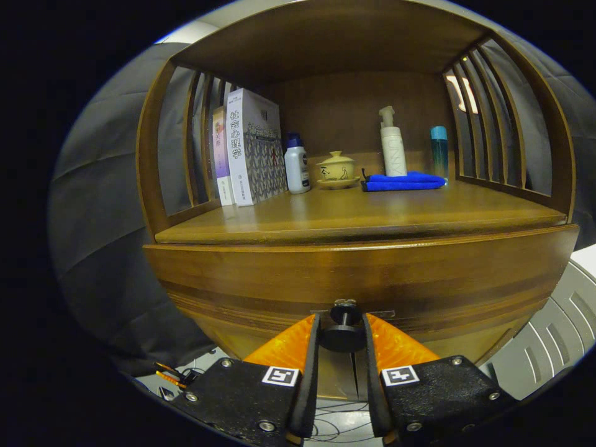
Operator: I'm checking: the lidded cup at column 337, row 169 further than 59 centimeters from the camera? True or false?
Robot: False.
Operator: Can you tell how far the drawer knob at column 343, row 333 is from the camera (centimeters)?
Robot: About 12.0 centimeters.
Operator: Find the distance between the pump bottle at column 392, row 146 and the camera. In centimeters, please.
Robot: About 34.2 centimeters.
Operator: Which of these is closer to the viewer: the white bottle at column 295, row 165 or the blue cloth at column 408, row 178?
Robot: The blue cloth.
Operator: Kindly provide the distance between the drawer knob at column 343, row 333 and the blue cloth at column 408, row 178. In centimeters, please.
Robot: About 29.2 centimeters.
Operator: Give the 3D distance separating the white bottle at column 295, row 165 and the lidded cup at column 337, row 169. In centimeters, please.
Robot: About 7.6 centimeters.
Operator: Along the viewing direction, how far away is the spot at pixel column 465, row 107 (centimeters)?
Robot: About 24.6 centimeters.
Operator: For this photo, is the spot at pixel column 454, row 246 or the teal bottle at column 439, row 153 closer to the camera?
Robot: The spot at pixel column 454, row 246.
